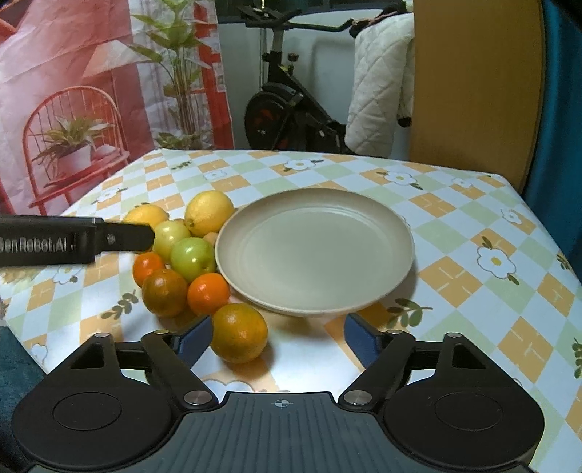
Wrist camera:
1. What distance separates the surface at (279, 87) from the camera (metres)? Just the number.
1.126
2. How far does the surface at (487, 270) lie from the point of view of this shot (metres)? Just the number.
0.232
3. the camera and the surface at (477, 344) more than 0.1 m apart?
yes
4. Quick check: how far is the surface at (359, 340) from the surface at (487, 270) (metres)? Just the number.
0.226
